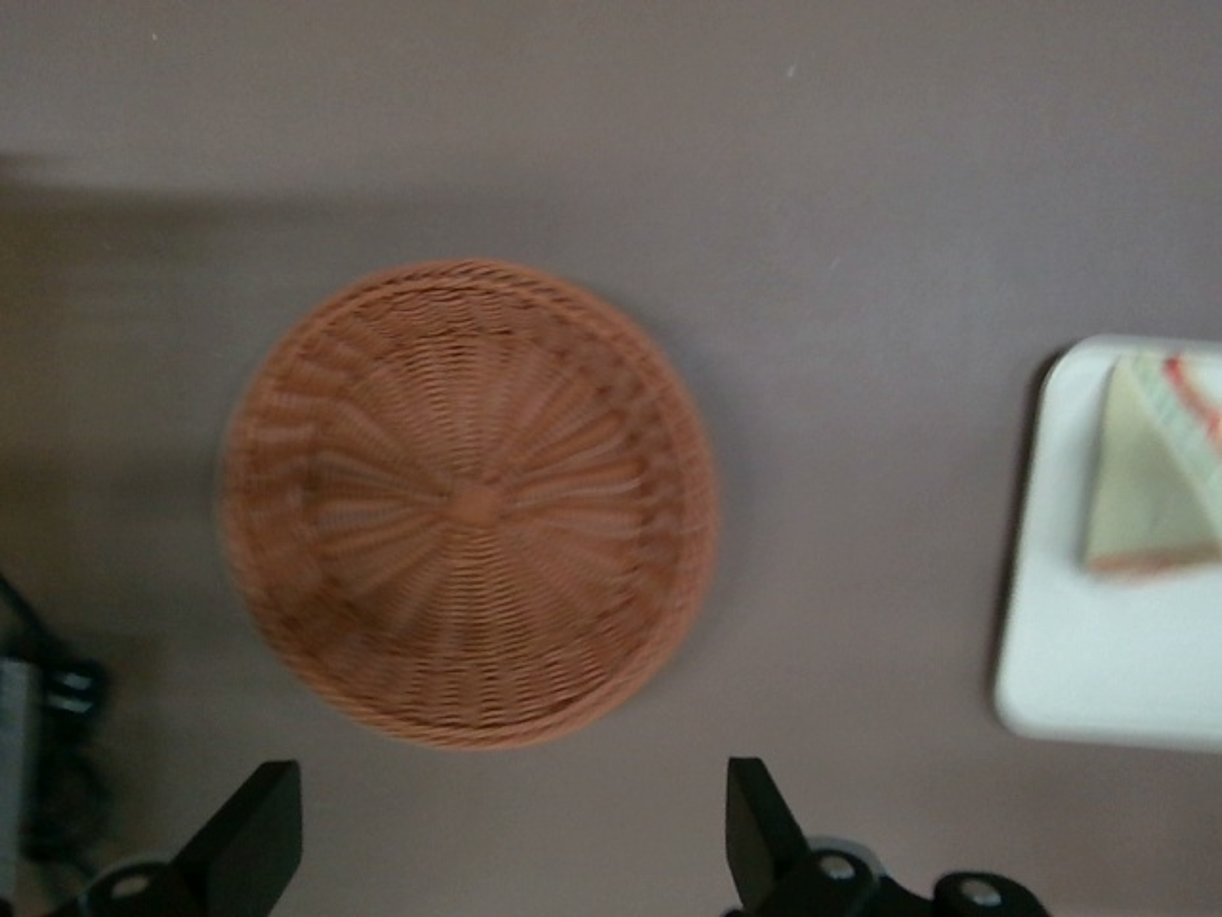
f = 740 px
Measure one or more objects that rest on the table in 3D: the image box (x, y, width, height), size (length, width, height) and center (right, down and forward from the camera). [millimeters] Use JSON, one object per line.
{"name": "brown wicker basket", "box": [223, 262, 493, 487], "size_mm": [284, 281, 59], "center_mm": [-82, 30, 465]}

